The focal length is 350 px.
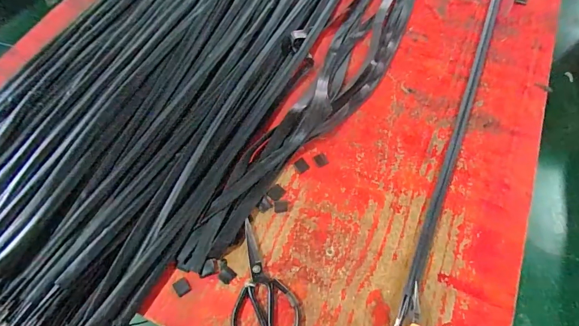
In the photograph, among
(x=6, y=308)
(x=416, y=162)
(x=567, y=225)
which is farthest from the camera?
(x=567, y=225)

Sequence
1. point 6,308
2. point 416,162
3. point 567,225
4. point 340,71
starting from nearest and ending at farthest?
1. point 6,308
2. point 416,162
3. point 340,71
4. point 567,225

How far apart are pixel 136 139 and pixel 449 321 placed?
0.660 meters

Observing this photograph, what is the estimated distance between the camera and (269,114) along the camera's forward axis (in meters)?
0.765

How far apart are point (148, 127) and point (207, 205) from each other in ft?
0.690

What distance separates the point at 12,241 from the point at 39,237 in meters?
0.043

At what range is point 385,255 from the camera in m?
0.629

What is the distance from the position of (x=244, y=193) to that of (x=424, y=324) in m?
0.386

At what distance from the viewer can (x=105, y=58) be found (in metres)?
0.846

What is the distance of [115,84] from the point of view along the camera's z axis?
30.15 inches

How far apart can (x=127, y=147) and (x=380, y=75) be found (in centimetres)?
57.4

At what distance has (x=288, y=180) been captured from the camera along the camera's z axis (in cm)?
69.5

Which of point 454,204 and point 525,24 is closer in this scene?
point 454,204

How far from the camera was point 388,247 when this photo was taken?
63.7cm

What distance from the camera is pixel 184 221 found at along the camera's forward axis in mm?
633

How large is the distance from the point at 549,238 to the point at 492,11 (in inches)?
38.32

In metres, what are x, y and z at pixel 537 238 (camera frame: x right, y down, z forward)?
(0.983, 0.298, 1.377)

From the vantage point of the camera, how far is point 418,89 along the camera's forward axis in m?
0.800

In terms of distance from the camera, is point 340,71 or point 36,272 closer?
point 36,272

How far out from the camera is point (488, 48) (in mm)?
858

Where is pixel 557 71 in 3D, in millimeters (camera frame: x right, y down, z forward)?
(1360, -467, 1765)

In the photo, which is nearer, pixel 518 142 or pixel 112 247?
pixel 112 247

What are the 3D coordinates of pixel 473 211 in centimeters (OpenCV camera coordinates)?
(35.1, 9.2, 66.6)
